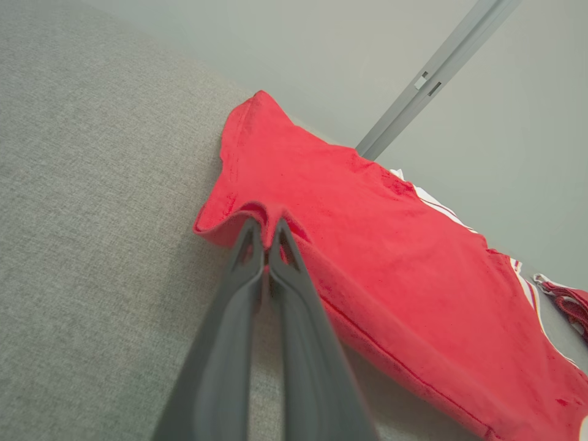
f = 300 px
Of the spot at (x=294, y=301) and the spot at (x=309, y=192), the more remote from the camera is the spot at (x=309, y=192).
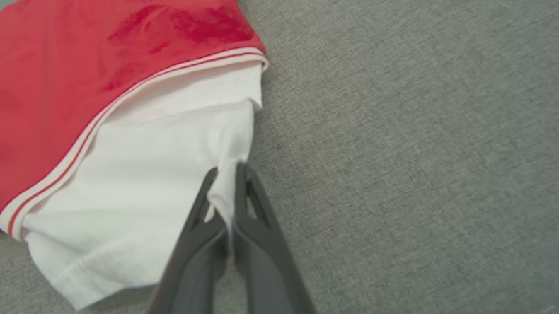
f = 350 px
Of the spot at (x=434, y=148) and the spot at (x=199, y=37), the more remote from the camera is the spot at (x=199, y=37).
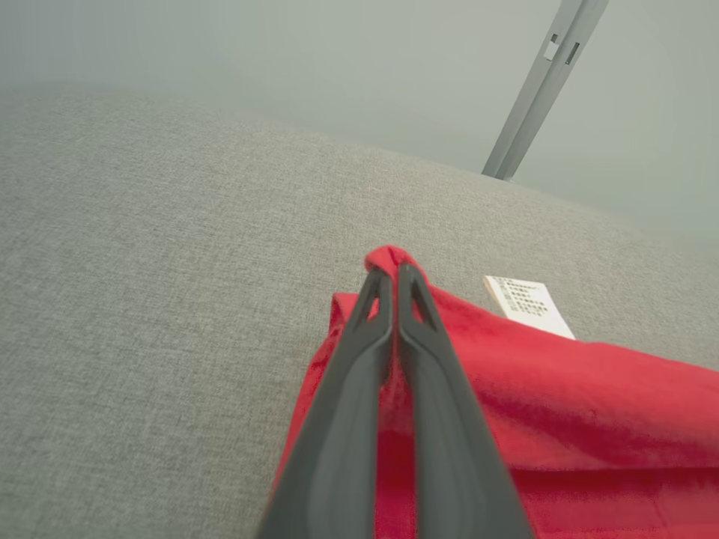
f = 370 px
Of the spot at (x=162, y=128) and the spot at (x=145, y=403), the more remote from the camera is the spot at (x=162, y=128).
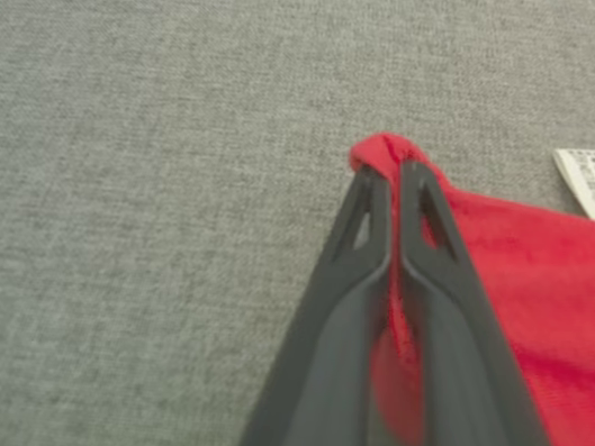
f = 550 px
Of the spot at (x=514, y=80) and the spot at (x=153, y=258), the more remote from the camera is the spot at (x=514, y=80).
